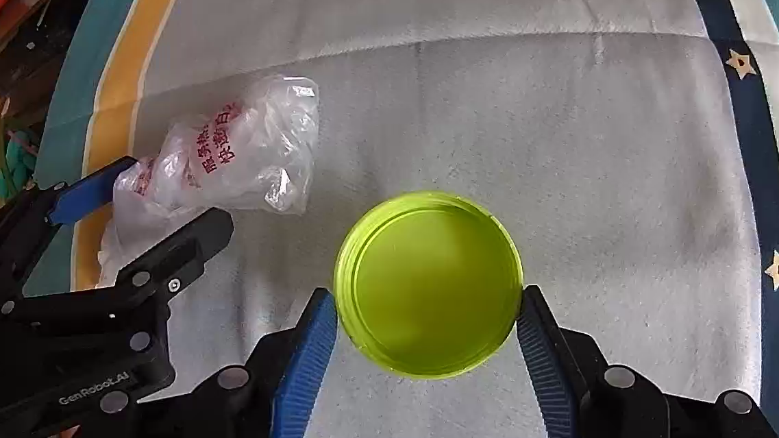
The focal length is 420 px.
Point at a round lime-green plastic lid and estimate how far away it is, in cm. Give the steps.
Location: (427, 272)
Opposite edges: (412, 375), (442, 193)
Size in pixels = √((442 - 412)² + (375 - 193)²) = 184 px
Physical size ≈ 5.6 cm
Depth = focal length · physical size / size in pixels = 420 · 5.6 / 184 = 12.8 cm
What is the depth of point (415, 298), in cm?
12.3
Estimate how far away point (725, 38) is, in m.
0.151
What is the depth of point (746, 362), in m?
0.120
